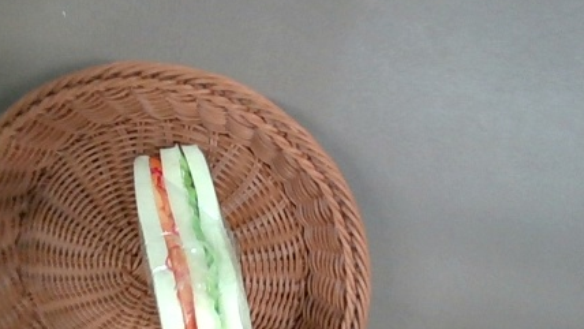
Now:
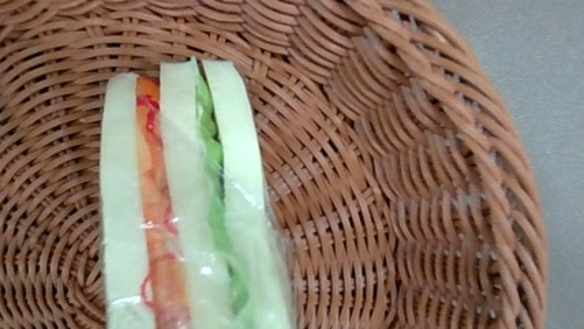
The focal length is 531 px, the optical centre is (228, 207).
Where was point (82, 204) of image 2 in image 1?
[125, 225]
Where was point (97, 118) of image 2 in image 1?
[129, 179]
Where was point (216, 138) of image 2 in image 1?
[192, 186]
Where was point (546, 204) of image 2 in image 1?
[388, 196]
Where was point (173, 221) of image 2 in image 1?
[176, 230]
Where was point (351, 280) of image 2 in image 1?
[279, 251]
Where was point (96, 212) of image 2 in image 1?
[134, 229]
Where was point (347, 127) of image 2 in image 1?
[265, 168]
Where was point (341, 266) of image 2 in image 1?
[272, 244]
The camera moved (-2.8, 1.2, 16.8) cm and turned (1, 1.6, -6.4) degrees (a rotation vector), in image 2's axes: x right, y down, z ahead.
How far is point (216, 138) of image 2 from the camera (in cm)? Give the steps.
Match in image 1: (192, 186)
Lens distortion: small
Corrected for the turn = (192, 186) rotated by (-1, -1.6, 6.4) degrees = (179, 191)
Parallax in y = 191 - 138 = 53 px
Pixels from centre = 191 - 207 = -16 px
Depth = (focal length * move down - pixels from centre * move ahead) / parallax = (531 * 1.2 - (-16) * 16.8) / 53 = (637.2 - (-268.8)) / 53 = 906 / 53 = 17.1 cm
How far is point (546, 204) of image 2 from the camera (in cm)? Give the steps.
Match in image 1: (388, 196)
Lens distortion: small
Corrected for the turn = (388, 196) rotated by (-1, -1.6, 6.4) degrees = (372, 222)
Parallax in x = 372 - 546 = -174 px
Pixels from centre = 372 - 228 = 144 px
Depth = (focal length * move right - pixels from centre * move ahead) / parallax = (531 * (-2.8) - 144 * 16.8) / (-174) = (-1486.8 - 2419.2) / (-174) = -3906 / (-174) = 22.4 cm
